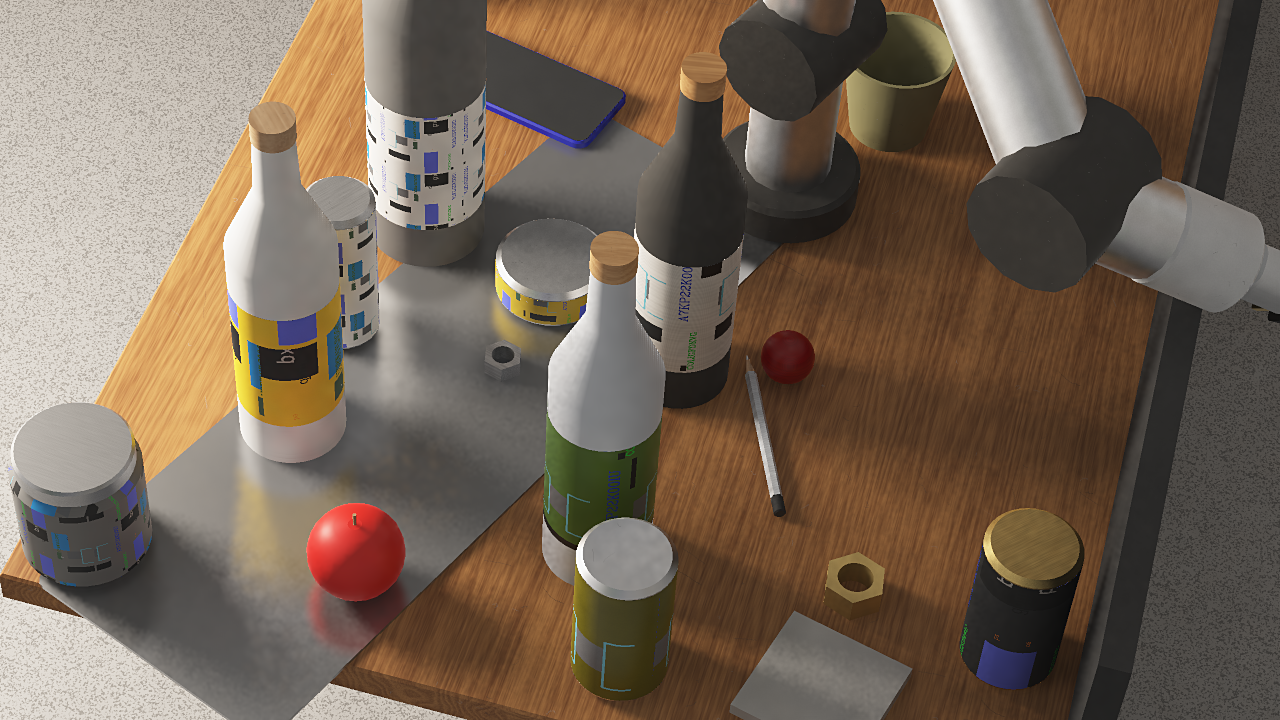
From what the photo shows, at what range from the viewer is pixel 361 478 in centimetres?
193.9

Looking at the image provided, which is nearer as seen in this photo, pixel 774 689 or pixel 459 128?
pixel 774 689

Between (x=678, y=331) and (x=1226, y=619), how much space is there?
966 millimetres

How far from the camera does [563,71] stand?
2217mm

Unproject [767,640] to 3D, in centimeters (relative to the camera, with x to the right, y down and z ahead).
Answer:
(8.7, 19.1, 186.7)

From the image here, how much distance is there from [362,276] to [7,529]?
85.9 centimetres

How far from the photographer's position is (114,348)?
2.84m

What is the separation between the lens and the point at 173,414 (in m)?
1.97

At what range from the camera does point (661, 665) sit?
1.82 metres

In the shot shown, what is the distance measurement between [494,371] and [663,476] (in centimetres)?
15.1

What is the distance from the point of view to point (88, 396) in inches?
110.09

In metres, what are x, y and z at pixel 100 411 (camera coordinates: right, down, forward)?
(-0.362, 0.035, 1.836)

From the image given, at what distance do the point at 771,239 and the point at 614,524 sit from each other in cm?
40.7

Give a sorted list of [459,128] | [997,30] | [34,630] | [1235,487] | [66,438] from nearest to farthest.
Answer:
[997,30] < [66,438] < [459,128] < [34,630] < [1235,487]

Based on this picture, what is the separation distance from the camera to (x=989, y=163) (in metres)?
2.19

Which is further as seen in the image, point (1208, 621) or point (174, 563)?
point (1208, 621)

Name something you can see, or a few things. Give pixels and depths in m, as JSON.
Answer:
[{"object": "phone", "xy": [547, 94], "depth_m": 2.198}, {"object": "can", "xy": [623, 608], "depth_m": 1.745}]

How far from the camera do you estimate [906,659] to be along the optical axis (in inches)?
73.31
